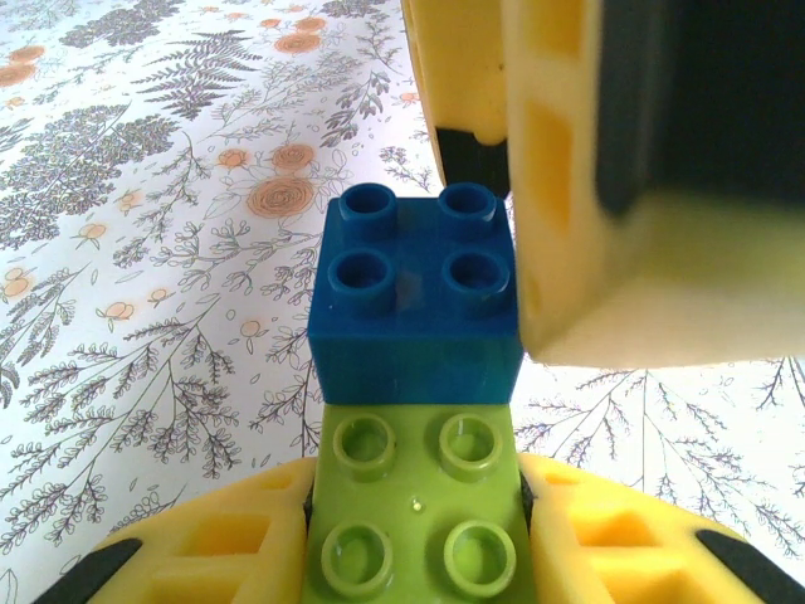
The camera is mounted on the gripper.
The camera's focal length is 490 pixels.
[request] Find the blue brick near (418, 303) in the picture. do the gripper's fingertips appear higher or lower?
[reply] lower
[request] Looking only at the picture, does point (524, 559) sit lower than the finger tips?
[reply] yes
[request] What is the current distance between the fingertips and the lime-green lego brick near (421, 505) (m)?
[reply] 0.023 meters
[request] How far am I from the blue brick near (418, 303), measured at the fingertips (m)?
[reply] 0.041 meters
